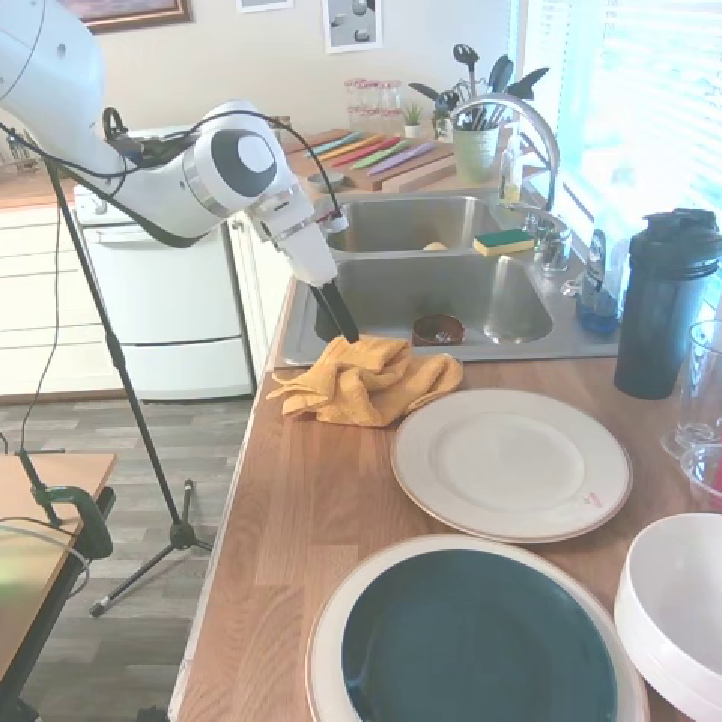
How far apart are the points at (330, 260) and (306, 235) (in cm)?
4.4
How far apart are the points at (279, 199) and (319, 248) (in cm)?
9.6
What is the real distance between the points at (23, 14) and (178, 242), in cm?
31.7
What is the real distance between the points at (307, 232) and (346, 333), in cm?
15.4
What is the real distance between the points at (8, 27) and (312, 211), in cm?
37.1
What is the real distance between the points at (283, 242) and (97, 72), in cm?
28.2
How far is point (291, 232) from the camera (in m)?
0.74
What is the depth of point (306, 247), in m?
0.73
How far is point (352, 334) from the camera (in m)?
0.81
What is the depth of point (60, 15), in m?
0.51
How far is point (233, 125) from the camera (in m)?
0.73
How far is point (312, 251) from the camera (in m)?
0.74
